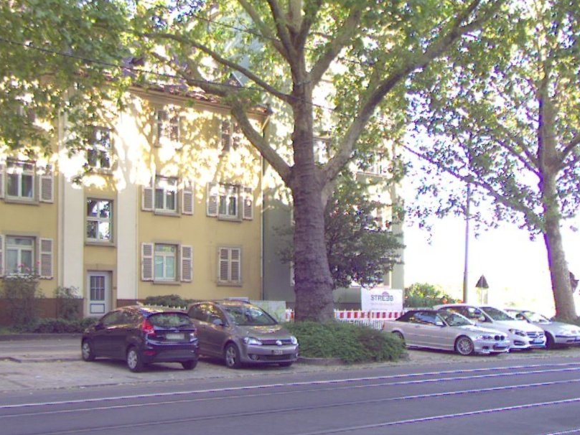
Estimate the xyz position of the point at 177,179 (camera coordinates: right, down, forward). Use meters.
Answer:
(-5.10, -1.65, 31.84)

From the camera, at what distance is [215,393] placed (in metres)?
11.1

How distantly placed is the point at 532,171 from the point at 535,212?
1770 millimetres

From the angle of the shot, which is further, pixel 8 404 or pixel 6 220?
pixel 6 220

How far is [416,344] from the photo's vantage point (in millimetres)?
25738

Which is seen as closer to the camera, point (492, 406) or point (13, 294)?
point (492, 406)

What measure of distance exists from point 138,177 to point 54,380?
58.4ft

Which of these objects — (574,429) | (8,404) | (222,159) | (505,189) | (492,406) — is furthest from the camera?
(222,159)

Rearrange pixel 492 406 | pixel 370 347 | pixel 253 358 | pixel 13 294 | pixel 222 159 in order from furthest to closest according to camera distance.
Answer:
pixel 222 159 → pixel 13 294 → pixel 370 347 → pixel 253 358 → pixel 492 406

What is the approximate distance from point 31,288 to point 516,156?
20989 mm

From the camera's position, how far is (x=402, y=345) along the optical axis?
2475 centimetres

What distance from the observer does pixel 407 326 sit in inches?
973

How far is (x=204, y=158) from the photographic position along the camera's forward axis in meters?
32.9

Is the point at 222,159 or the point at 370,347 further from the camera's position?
the point at 222,159

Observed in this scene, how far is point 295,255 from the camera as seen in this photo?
20.7 metres

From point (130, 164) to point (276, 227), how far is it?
7253 mm

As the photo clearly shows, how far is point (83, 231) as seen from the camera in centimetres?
2840

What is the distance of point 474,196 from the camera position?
107 ft

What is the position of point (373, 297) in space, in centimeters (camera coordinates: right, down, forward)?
(429, 406, 3768)

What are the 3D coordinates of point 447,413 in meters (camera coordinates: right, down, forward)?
(2.05, 2.49, 9.47)

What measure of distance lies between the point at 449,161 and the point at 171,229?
1271 cm

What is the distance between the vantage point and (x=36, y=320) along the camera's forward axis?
23.1 m

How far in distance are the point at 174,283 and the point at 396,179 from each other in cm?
1529
